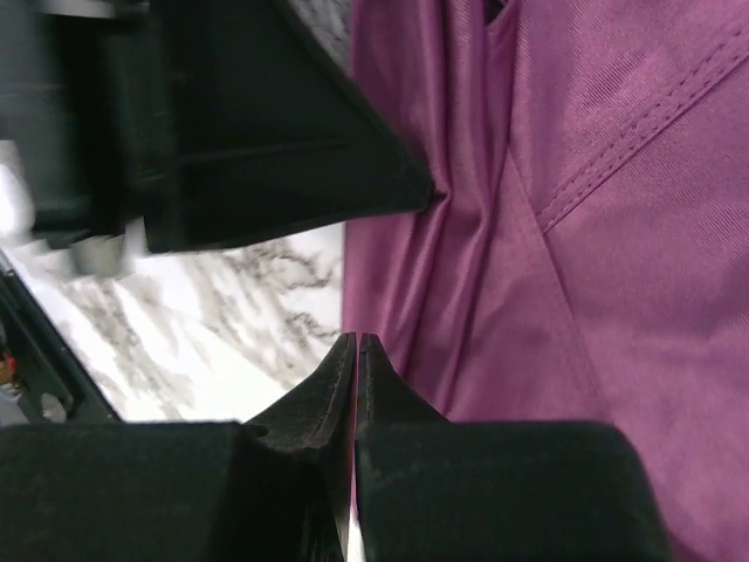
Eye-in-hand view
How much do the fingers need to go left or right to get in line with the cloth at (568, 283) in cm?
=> 7 centimetres to the right
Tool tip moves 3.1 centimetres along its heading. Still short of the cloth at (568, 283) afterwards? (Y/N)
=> N
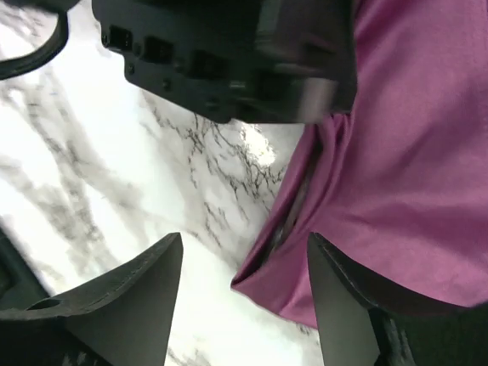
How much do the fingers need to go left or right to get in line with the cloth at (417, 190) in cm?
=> 9 centimetres to the right
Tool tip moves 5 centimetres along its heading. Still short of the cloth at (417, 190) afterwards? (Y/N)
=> N
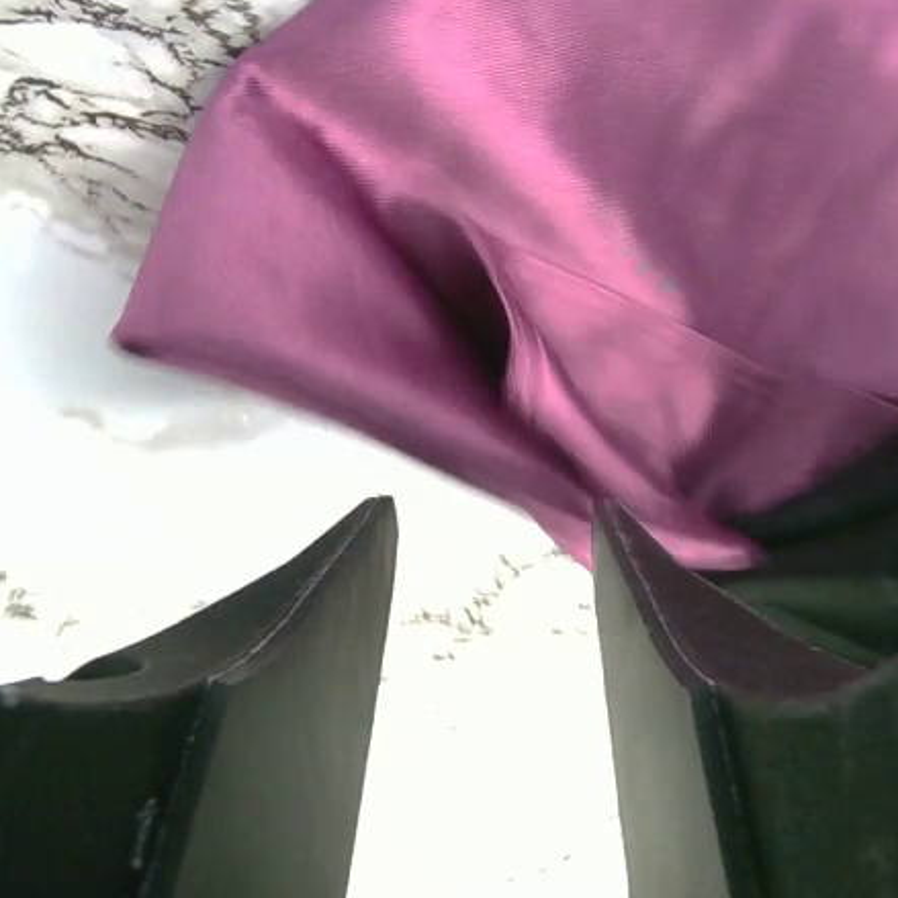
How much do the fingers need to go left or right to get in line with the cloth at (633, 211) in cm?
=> 3 centimetres to the right
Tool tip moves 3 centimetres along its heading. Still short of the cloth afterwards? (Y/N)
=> Y
